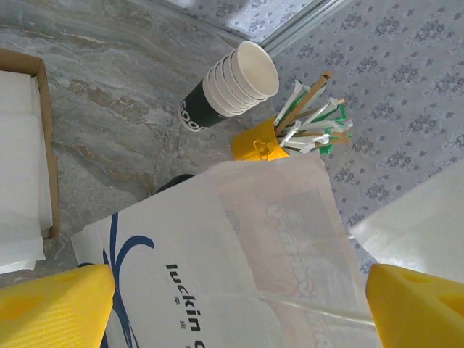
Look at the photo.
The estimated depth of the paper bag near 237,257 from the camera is fifteen centimetres.
